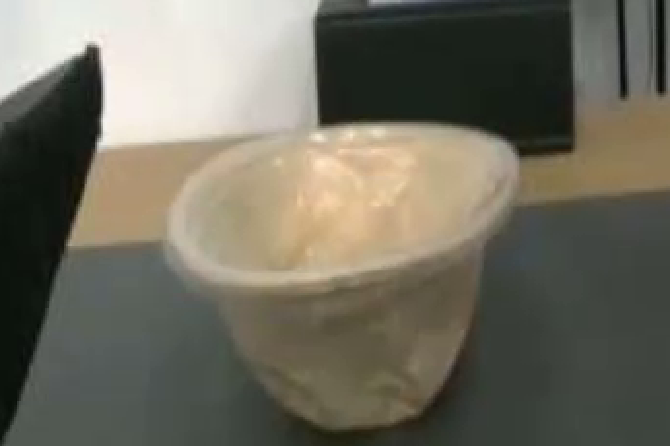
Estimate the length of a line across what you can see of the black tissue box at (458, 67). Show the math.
True size ~ 19.2 cm
Edges: (317, 67), (571, 67)
Size in the image = 571 - 317 = 254 px
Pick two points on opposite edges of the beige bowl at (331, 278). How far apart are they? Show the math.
True size ~ 11.4 cm
Edges: (183, 278), (478, 278)
Size in the image = 478 - 183 = 295 px
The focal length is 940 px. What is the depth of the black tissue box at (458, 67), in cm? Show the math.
Depth = focal length * true size / size in the image = 940 * 19.2 / 254 = 71.1 cm
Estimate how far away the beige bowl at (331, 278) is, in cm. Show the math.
Depth = focal length * true size / size in the image = 940 * 11.4 / 295 = 36.3 cm
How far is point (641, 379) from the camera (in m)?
0.409
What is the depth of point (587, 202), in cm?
62.0
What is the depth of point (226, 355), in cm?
46.2
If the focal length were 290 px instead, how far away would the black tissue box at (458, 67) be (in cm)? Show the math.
Depth = focal length * true size / size in the image = 290 * 19.2 / 254 = 21.9 cm
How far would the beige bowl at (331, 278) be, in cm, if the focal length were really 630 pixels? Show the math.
Depth = focal length * true size / size in the image = 630 * 11.4 / 295 = 24.3 cm
